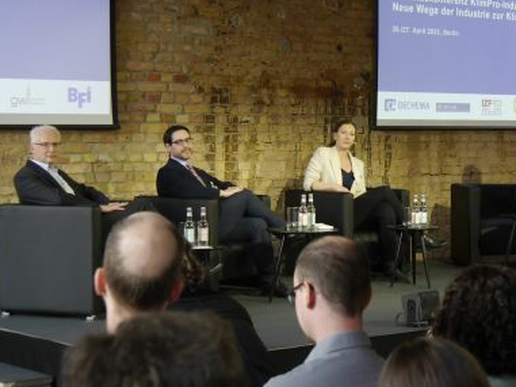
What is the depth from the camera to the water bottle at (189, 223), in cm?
822.0
